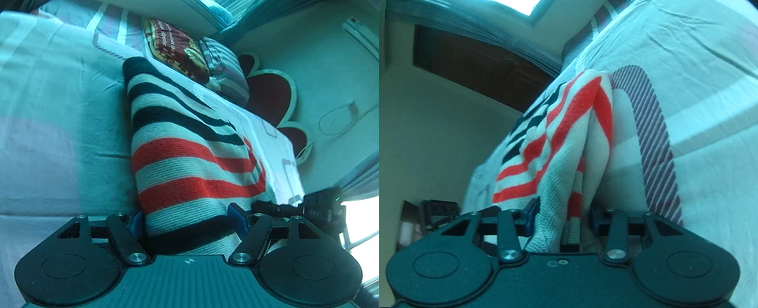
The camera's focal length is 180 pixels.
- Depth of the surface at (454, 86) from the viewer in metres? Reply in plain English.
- Close to 1.97 metres.
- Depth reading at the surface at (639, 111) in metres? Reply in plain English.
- Estimated at 0.14 metres.
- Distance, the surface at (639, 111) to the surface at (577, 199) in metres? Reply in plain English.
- It comes to 0.09 metres.
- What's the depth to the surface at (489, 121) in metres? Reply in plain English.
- Looks like 2.20 metres.
